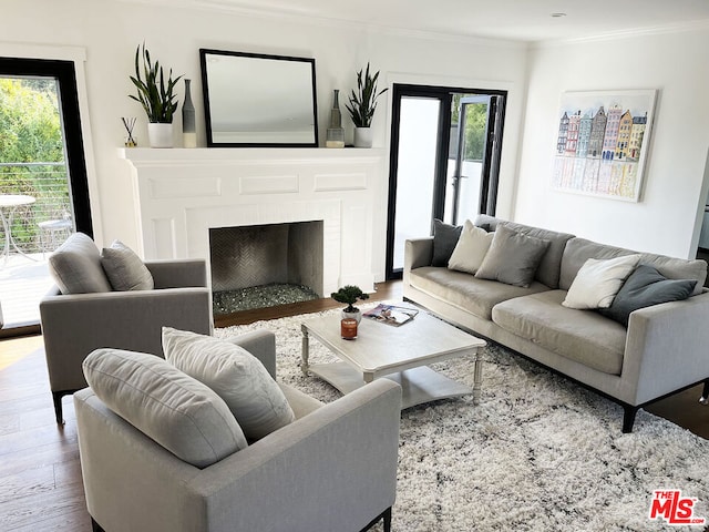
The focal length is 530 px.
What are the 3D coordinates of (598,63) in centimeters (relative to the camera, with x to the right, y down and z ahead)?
(231, -191, 505)

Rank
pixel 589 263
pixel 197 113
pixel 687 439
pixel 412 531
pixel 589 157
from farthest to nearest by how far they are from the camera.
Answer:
pixel 589 157 → pixel 197 113 → pixel 589 263 → pixel 687 439 → pixel 412 531

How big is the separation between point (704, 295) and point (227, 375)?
2.68 meters

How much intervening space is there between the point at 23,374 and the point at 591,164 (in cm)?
498

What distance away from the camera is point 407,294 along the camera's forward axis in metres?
4.43

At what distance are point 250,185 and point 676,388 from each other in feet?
10.6

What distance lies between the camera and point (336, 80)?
472 centimetres

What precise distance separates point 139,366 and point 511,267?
9.58ft

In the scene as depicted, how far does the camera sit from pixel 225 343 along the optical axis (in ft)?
6.06

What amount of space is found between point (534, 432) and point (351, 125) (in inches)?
125

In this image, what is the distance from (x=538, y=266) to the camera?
3.96m

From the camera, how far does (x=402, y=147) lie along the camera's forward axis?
5371 mm

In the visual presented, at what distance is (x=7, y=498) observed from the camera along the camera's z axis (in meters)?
2.22

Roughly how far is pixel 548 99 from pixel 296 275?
3.19 m

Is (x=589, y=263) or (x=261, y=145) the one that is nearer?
(x=589, y=263)

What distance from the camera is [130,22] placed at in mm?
3824

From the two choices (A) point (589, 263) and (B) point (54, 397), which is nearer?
(B) point (54, 397)

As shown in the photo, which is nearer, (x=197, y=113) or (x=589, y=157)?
(x=197, y=113)

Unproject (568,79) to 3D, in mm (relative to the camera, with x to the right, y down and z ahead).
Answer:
(2141, -1864, 5340)

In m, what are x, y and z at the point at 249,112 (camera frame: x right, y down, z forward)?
(-0.85, -1.25, 4.35)

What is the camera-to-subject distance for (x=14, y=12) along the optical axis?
3475 millimetres

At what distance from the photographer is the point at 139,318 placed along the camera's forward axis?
2.73 m

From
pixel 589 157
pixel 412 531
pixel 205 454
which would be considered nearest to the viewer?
pixel 205 454
